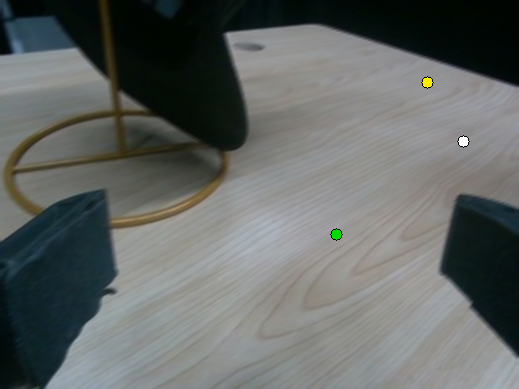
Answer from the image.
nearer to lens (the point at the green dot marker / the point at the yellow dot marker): point at the green dot marker
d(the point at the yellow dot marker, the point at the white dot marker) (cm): 17.9
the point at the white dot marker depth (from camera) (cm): 34.8
